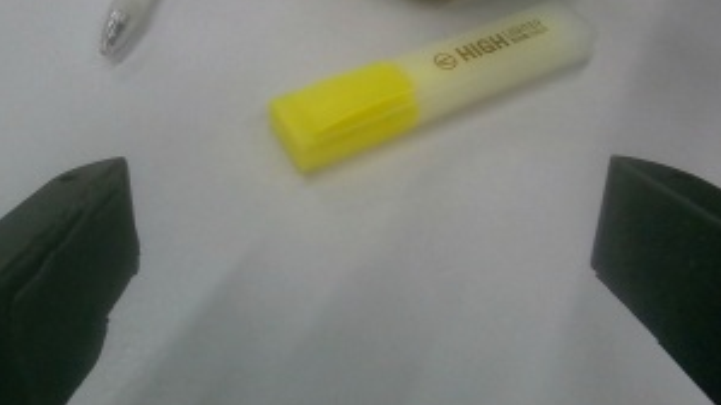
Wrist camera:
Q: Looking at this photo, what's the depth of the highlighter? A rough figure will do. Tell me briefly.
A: In camera coordinates, the highlighter has a depth of 6 inches.
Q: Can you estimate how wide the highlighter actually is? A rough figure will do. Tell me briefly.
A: From the image, the width of the highlighter is estimated at 1 inch.
